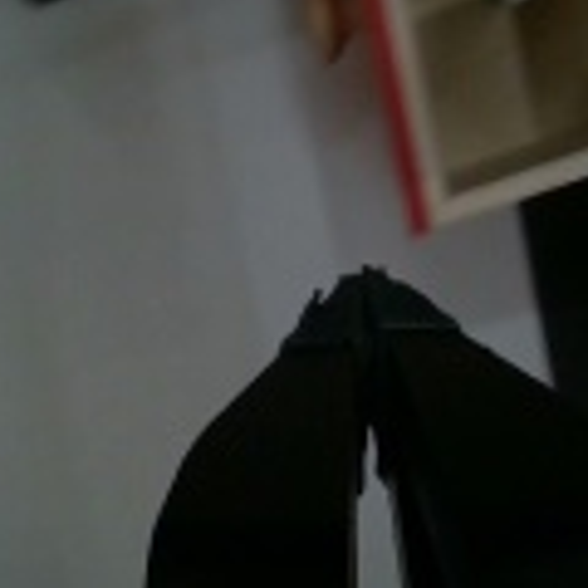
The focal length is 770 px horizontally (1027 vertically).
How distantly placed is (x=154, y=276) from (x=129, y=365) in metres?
0.031

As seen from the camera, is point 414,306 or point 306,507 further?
point 414,306

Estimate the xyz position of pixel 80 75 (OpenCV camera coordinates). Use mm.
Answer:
(-90, -69, 325)

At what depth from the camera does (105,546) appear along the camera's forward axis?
348mm

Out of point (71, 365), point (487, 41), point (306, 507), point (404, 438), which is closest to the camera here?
point (306, 507)

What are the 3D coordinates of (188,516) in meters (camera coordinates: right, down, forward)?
(-0.010, 0.016, 0.077)

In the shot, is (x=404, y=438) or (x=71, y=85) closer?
(x=404, y=438)

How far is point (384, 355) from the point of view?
116 mm

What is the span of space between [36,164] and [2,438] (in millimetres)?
93

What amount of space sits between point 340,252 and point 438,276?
41mm

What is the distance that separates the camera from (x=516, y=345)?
1.032ft

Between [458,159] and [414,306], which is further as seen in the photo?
[458,159]

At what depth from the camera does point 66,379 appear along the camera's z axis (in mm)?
341

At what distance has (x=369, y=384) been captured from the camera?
0.123 m

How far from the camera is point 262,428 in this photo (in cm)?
9.2

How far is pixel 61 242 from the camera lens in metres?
0.334

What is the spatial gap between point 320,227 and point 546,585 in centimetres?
25.2

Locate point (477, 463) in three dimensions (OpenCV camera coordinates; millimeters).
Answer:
(20, 13, 82)

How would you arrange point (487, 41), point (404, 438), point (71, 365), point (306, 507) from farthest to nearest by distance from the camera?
point (71, 365) → point (487, 41) → point (404, 438) → point (306, 507)

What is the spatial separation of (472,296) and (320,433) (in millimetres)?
236

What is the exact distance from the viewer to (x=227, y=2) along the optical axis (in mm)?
313

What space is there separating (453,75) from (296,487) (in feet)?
0.800

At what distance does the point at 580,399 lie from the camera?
0.314 meters
